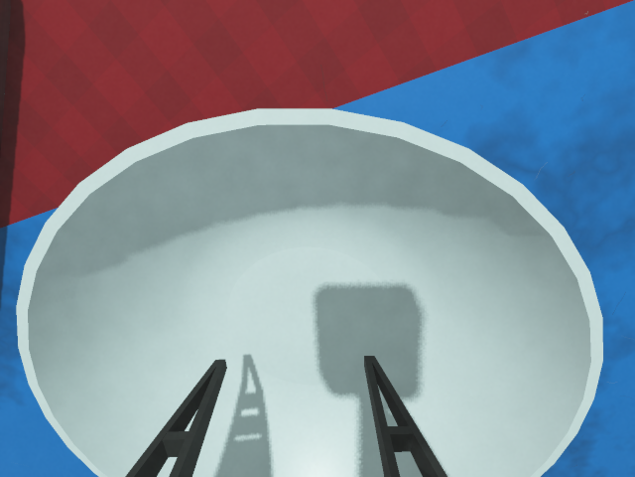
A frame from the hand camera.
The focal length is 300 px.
Say which is nearer to the lens: the surface at [264, 273] or the surface at [316, 192].
Answer:
Between the surface at [264, 273] and the surface at [316, 192], the lens is nearest to the surface at [316, 192].
From this vantage point, how far off is the surface at [0, 96]?
Answer:
In camera coordinates, the surface at [0, 96] has a depth of 4.0 inches.
How far apart are the bowl at [304, 301] and the surface at [264, 273] in real space, point to point?
Answer:
Measured point to point, the bowl at [304, 301] and the surface at [264, 273] are 0.8 inches apart.
Report the depth value at the bowl at [304, 301].
Answer:
The photo places the bowl at [304, 301] at a depth of 4.9 inches.
From the camera, how far is the surface at [396, 336]?
Answer:
From where the picture was taken, the surface at [396, 336] is about 5.1 inches away.
Which is farther out, the surface at [5, 333] or the surface at [112, 117]?
Answer:
Comparing how far the surface at [5, 333] and the surface at [112, 117] are from the camera, the farther is the surface at [5, 333].
